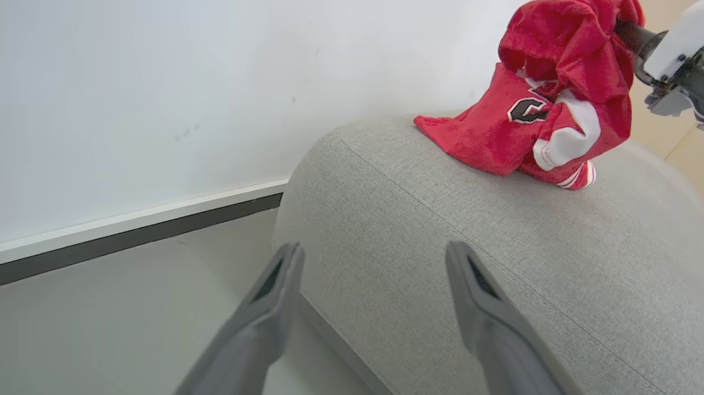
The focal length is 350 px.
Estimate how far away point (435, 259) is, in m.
0.37
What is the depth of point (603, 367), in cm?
30.3
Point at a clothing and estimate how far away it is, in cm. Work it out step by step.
Position in the image: (547, 119)
Endpoints: (502, 39), (615, 146)
Apparent size = √((615 - 502)² + (146 - 39)²) = 156 px
True size ≈ 16.7 cm
Distance from the camera = focal length × true size / apparent size = 350 × 16.7 / 156 = 37.5 cm
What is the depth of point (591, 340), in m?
0.31
